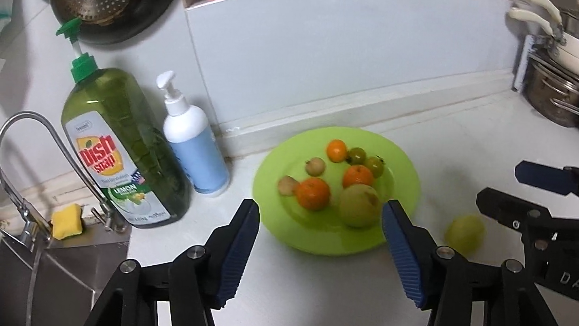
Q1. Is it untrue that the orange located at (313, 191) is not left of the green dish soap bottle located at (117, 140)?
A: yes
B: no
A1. B

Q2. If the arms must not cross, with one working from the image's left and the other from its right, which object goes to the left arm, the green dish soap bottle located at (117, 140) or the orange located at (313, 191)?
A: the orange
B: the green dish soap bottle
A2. B

